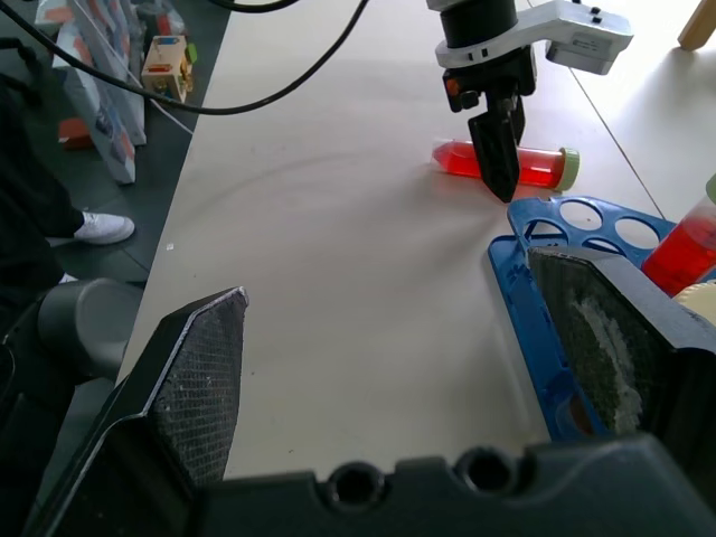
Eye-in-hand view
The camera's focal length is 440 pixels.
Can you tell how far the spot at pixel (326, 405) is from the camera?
24.1 centimetres
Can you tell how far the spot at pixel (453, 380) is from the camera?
25.7 centimetres
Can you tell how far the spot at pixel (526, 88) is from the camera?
29.1 centimetres
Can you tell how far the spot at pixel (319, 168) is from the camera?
35.7 centimetres
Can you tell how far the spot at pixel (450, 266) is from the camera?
31.0 centimetres
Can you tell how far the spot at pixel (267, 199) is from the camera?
33.1 centimetres
